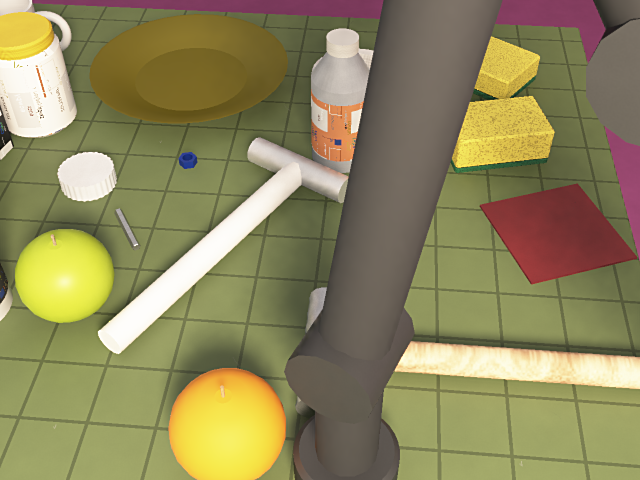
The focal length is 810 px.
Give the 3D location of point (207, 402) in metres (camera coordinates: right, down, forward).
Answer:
(-0.075, 0.108, 0.536)

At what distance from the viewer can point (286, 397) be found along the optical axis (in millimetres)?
626

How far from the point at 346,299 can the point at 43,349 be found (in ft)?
1.15

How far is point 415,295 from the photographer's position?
0.70 metres

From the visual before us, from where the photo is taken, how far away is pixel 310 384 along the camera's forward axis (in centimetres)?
46.4

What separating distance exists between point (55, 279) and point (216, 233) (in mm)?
149

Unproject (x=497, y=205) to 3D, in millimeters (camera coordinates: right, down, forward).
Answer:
(171, -33, 778)

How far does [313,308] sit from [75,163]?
12.02 inches

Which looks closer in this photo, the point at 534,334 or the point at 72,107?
the point at 534,334

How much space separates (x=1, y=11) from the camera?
0.94 meters

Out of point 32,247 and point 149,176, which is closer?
point 32,247

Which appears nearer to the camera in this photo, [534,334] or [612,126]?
[612,126]

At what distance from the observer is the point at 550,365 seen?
61.8 cm

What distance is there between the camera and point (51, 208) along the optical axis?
77.9 cm

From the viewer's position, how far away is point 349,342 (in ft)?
1.43

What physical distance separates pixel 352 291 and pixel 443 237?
1.182ft

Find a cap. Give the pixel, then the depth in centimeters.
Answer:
(87, 176), 78.5 centimeters

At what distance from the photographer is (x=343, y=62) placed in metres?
0.74
